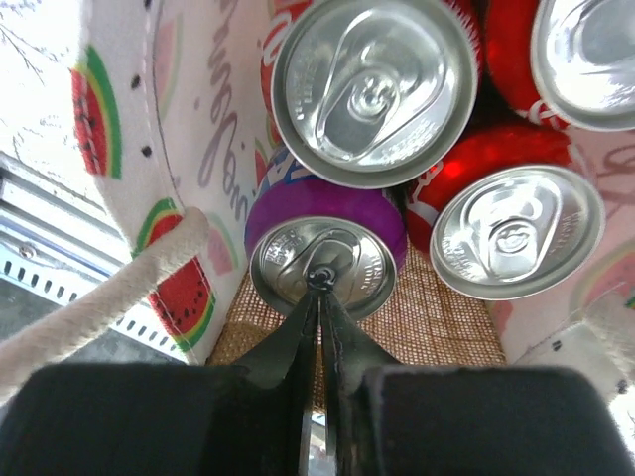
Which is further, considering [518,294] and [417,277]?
[417,277]

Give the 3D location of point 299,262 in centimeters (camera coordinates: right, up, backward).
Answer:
(-0.8, -0.7, -13.7)

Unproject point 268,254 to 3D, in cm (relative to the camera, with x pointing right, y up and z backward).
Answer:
(-1.8, -0.4, -13.7)

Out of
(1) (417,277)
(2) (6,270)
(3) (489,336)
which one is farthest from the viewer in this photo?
(2) (6,270)

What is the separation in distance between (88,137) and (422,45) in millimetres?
78

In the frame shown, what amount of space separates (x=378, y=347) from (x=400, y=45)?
0.238 feet

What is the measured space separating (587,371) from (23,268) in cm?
39.3

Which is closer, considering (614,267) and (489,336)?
(614,267)

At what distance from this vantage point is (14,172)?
26.7cm

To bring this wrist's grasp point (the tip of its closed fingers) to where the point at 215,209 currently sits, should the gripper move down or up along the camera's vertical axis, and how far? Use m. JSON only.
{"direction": "up", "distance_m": 0.031}

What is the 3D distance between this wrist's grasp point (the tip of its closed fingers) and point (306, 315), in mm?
37

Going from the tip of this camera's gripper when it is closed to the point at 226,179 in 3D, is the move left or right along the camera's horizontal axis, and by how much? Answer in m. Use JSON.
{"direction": "left", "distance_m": 0.036}

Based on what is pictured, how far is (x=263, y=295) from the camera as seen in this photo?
0.14 m

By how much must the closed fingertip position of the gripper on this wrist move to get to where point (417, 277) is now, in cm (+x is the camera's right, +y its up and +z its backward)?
(4.8, 0.2, -4.1)

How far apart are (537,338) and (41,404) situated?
6.34 inches

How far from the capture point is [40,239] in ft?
0.99

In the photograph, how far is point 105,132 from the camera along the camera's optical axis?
83mm

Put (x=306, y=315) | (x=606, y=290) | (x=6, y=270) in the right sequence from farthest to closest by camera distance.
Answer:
(x=6, y=270)
(x=606, y=290)
(x=306, y=315)

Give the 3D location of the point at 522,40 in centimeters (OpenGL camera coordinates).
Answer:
(4.9, 4.9, -9.3)

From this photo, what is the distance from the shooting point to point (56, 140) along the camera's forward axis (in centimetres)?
24.9

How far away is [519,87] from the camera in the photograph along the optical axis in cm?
10.1

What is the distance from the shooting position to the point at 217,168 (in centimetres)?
14.3

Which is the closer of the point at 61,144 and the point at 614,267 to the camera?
the point at 614,267

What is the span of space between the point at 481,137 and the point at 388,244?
44 millimetres

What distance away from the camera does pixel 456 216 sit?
122 mm

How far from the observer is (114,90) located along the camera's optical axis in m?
0.08

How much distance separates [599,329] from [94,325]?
148mm
